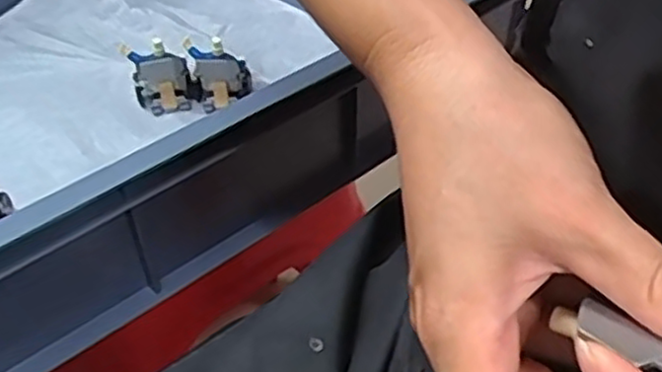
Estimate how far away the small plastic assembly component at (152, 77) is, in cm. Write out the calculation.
Opposite edges: (154, 39), (177, 111)
Physical size ≈ 6.4 cm
Size in pixels = √((177 - 154)² + (111 - 39)²) = 76 px
Focal length ≈ 730 px
Distance = focal length · physical size / size in pixels = 730 · 6.4 / 76 = 61.5 cm
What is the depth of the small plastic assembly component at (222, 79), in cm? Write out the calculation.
Opposite edges: (188, 40), (209, 113)
Physical size ≈ 6.5 cm
Size in pixels = √((209 - 188)² + (113 - 40)²) = 76 px
Distance = focal length · physical size / size in pixels = 730 · 6.5 / 76 = 62.4 cm
